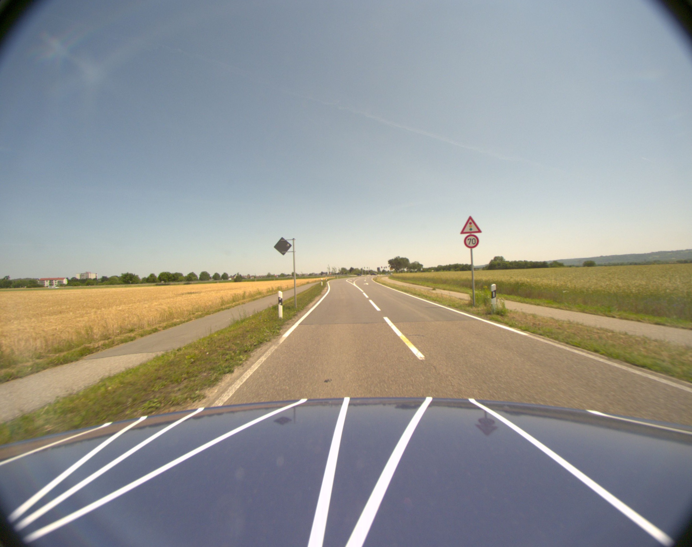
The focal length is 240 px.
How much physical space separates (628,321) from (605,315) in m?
1.12

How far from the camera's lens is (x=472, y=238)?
9938 mm

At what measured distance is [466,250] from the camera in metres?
10.0

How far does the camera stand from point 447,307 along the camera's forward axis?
1109 cm

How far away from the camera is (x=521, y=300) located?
577 inches

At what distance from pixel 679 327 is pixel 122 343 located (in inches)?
724

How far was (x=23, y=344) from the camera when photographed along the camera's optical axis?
7145 millimetres

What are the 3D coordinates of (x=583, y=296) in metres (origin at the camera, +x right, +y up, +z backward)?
(11.99, -1.05, -12.33)

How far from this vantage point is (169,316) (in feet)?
41.7

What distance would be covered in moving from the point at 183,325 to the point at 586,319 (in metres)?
17.4

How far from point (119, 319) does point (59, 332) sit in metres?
2.48

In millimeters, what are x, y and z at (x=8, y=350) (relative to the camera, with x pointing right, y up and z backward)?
(-9309, -2033, -6686)

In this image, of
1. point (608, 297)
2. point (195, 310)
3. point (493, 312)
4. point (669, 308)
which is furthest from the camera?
point (195, 310)

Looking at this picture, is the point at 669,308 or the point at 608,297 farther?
the point at 608,297

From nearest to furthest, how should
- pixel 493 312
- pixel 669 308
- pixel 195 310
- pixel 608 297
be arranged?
pixel 493 312, pixel 669 308, pixel 608 297, pixel 195 310

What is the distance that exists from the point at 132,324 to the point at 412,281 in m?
35.5

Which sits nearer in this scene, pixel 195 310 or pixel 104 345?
pixel 104 345

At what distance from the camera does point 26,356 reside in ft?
22.8

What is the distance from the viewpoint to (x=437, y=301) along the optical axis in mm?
13310

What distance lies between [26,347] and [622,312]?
2086 centimetres

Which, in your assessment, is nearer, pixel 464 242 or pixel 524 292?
pixel 464 242

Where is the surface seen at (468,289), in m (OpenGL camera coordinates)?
(10.90, -1.19, -21.81)

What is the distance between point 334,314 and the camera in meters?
10.00
